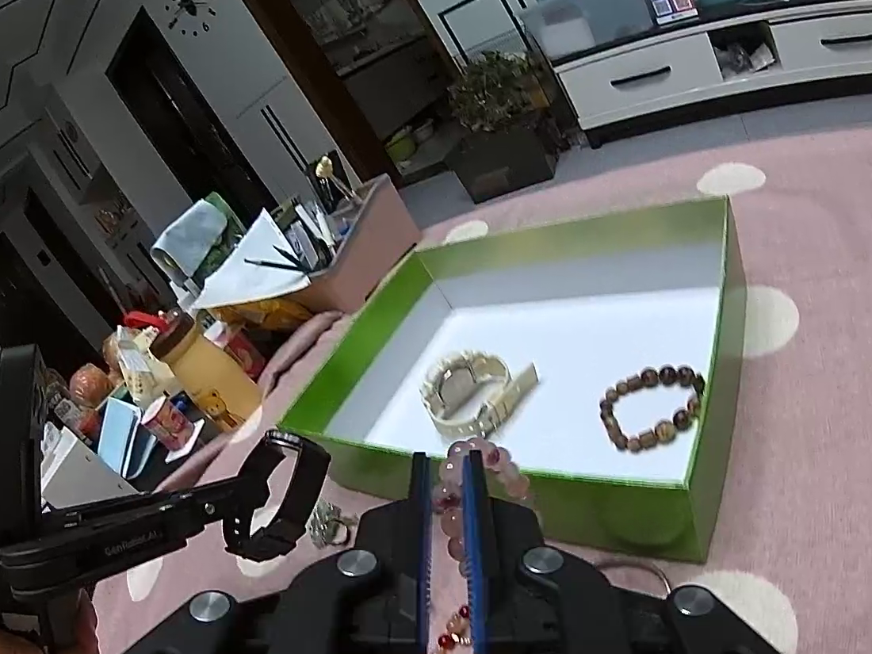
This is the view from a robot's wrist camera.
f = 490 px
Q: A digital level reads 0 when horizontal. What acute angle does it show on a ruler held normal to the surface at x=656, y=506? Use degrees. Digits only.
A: 0
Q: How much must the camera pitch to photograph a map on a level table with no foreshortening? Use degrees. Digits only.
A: 61
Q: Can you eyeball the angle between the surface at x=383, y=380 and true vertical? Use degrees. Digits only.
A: 3
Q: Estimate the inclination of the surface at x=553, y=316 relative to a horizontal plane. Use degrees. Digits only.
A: 1
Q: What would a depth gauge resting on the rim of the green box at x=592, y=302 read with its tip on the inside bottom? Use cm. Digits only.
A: 7.3
